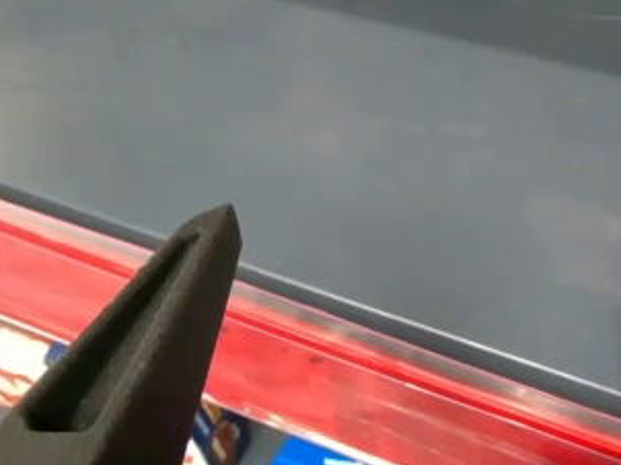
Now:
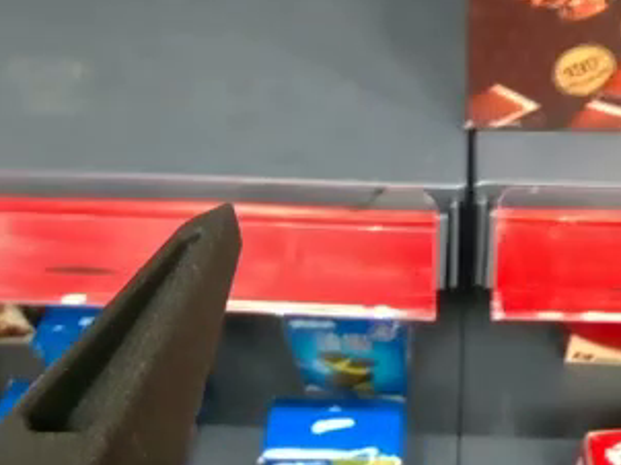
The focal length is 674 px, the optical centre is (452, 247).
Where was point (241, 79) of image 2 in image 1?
out of view
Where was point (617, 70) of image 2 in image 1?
out of view
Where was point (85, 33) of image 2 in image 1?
[614, 173]
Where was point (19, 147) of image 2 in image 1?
[569, 345]
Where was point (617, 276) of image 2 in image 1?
out of view
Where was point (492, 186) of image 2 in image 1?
out of view
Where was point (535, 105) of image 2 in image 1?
out of view
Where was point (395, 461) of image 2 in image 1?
out of view
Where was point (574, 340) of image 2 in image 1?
out of view
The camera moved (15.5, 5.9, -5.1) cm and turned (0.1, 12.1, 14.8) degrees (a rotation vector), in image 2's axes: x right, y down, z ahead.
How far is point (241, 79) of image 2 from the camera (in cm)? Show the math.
Same point in image 1: out of view, so can't triangulate
Estimated depth: about 26.7 cm
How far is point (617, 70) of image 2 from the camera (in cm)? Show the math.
Same point in image 1: out of view, so can't triangulate
Estimated depth: about 22.5 cm
